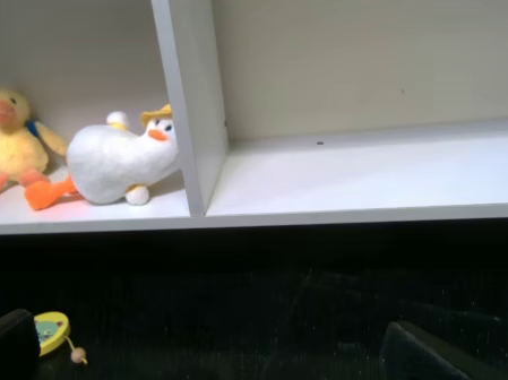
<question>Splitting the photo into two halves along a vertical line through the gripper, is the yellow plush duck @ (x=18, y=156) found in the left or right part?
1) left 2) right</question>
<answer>1) left</answer>
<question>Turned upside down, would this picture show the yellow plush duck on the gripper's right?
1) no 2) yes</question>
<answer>2) yes</answer>
